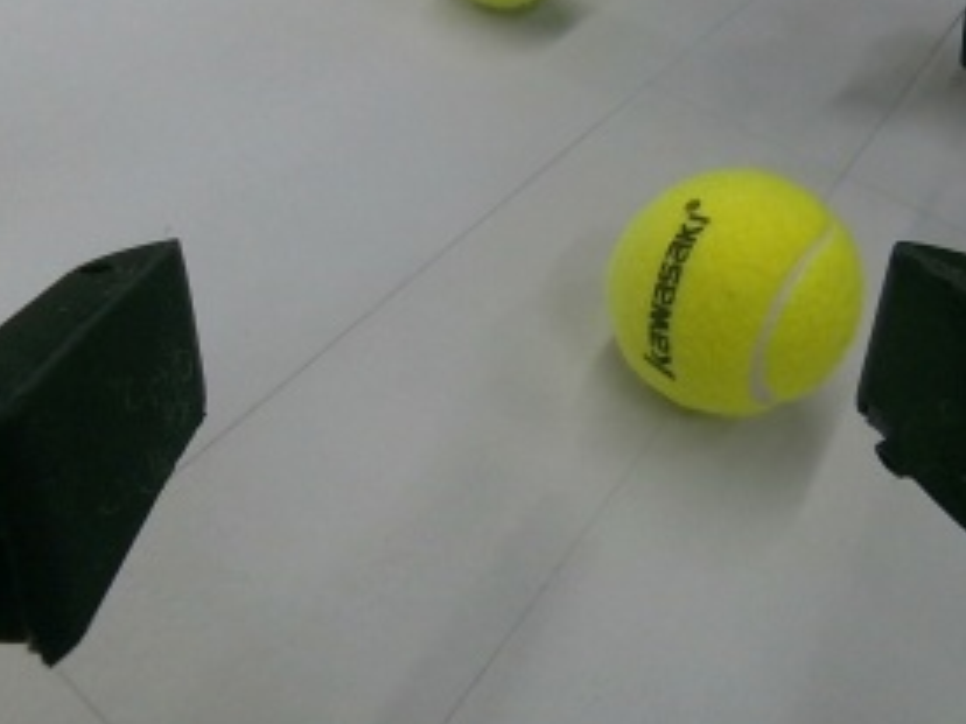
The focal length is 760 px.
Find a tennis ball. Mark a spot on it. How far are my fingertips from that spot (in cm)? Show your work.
Where the fingertips would meet: at (515, 309), depth ≈ 10.8 cm
Tennis ball: at (733, 274), depth ≈ 18.2 cm
Forward = object depth - fingertip depth = 18.2 - 10.8 = 7.4 cm
Right of the fingertips ≈ 5.6 cm
Down from the fingertips ≈ -1.2 cm
Distance = √(forward² + right² + down²) = √(7.4² + 5.6² + (-1.2)²) = 9.4 cm
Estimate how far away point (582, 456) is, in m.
0.212
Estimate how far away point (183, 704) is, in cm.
16.1
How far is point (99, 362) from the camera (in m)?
0.075
